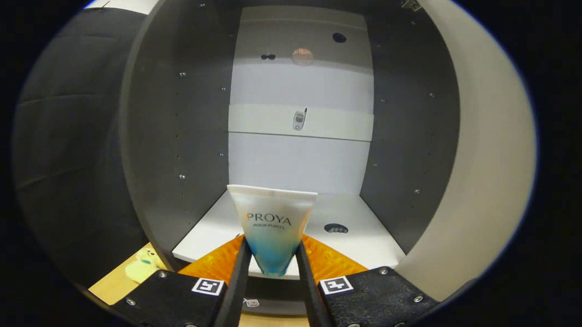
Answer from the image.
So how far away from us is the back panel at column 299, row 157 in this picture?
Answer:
0.429 meters
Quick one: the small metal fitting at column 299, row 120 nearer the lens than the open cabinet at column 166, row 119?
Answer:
No
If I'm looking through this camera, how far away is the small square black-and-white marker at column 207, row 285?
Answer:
0.060 meters
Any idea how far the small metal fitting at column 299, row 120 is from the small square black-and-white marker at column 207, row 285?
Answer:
0.397 meters
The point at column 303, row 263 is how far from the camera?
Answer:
0.099 meters
